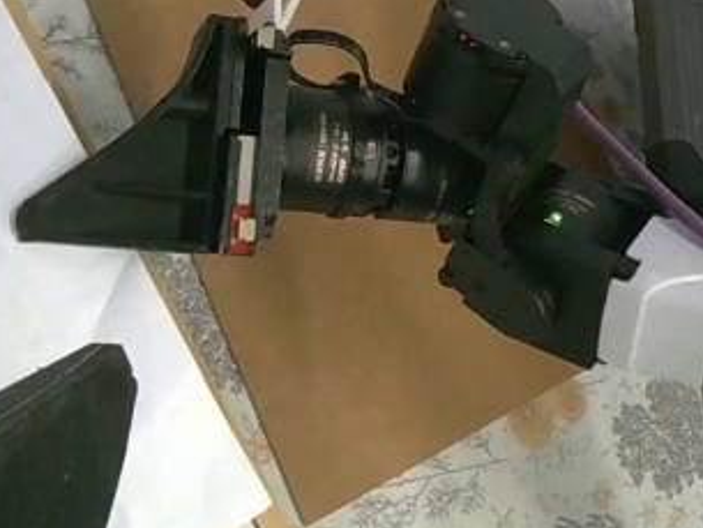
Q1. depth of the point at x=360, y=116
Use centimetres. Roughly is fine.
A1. 43 cm

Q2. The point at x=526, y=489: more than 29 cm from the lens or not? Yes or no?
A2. Yes

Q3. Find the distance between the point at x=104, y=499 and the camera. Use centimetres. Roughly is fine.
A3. 14 cm

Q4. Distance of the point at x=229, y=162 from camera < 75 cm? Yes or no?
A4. Yes

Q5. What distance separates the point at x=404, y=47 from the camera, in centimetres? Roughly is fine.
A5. 68 cm

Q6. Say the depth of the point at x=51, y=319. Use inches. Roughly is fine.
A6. 18 in

